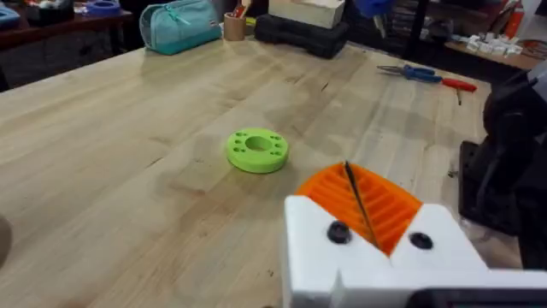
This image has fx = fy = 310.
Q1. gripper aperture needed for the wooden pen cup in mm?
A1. 56 mm

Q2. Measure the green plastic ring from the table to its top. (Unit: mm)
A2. 24 mm

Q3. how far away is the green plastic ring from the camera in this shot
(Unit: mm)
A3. 459 mm

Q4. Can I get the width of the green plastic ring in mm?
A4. 85 mm

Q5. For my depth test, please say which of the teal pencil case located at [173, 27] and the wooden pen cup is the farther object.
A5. the wooden pen cup

